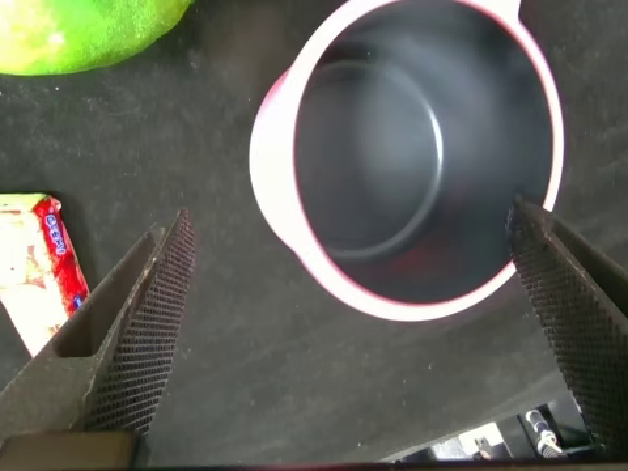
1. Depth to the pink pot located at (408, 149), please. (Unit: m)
about 0.16m
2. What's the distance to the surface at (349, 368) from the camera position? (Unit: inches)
about 10in
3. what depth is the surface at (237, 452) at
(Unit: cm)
about 28cm
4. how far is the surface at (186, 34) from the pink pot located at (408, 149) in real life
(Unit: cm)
about 9cm
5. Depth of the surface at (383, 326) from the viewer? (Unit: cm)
about 23cm
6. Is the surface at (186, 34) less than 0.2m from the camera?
yes
